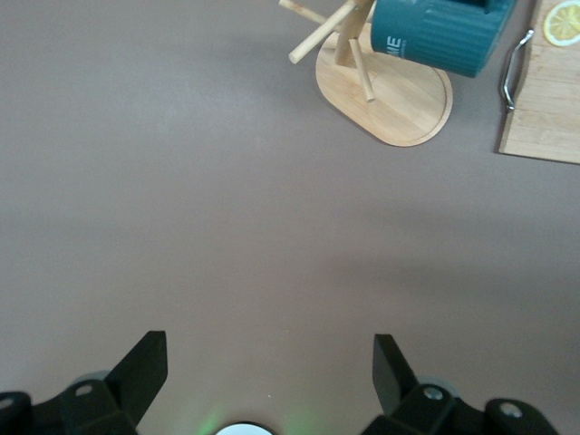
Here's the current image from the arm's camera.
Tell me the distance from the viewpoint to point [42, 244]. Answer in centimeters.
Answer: Roughly 61.2 centimeters.
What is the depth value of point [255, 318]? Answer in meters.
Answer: Roughly 0.622 meters.
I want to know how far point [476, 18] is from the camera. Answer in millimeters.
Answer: Roughly 258 millimeters.
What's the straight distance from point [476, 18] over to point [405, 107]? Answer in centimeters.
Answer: Roughly 27.7 centimeters.
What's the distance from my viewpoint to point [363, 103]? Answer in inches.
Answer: Roughly 21.0 inches.
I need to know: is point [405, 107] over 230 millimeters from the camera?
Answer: Yes.
